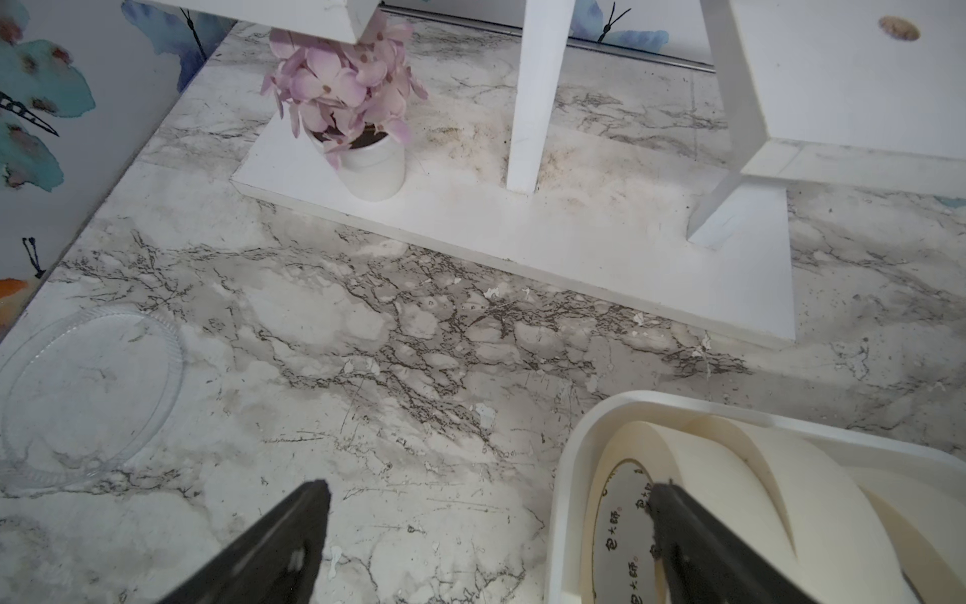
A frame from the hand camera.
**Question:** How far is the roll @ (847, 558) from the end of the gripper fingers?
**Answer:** I'd put it at 0.127 meters.

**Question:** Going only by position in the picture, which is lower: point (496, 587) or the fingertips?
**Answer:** In the picture, point (496, 587) appears lower than the fingertips.

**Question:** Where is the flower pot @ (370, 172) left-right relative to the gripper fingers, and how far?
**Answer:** About 0.085 meters to the left, I think.

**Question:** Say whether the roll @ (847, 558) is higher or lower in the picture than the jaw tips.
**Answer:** The roll @ (847, 558) is lower in the picture.

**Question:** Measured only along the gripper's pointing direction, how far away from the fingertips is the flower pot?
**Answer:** 0.199 meters from the fingertips.

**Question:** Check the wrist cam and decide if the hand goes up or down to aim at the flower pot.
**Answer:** Shift up, then it points at the flower pot.

